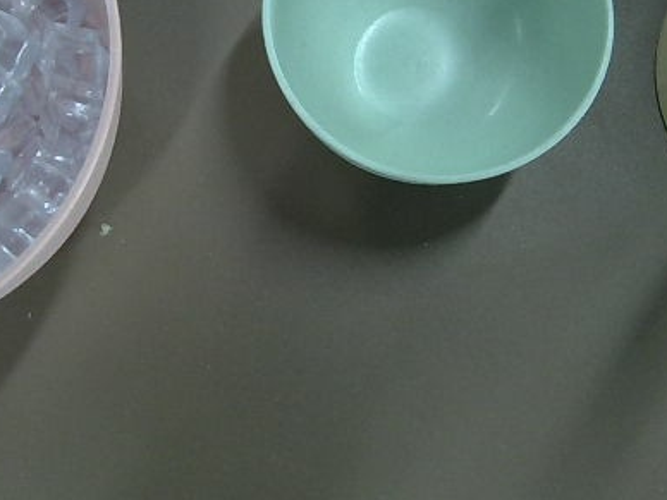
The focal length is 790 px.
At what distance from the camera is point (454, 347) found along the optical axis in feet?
1.13

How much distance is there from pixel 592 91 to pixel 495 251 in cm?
8.1

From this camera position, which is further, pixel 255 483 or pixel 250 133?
pixel 250 133

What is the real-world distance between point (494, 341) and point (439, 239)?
0.05 metres

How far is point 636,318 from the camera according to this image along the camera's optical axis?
0.35m

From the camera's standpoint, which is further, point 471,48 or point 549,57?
point 471,48

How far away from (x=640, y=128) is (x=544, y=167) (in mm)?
48

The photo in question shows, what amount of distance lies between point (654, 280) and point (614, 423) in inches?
2.52

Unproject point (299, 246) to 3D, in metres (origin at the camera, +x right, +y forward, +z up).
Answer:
(-0.015, 0.348, 0.002)

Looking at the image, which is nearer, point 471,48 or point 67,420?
point 67,420

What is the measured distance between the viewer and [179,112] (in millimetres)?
354

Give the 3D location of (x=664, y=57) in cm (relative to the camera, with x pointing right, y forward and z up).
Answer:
(14.8, 36.6, 8.7)

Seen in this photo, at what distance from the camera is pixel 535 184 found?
359mm

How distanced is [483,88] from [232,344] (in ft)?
0.51

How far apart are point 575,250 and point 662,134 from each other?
6.7cm

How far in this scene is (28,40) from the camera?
0.30 metres

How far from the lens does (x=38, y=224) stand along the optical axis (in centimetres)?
26.8

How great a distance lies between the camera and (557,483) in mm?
339

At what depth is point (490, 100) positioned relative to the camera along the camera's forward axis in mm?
345

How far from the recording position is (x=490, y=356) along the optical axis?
346 millimetres

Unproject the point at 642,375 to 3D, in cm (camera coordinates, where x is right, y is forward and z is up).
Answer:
(13.1, 34.8, -5.3)
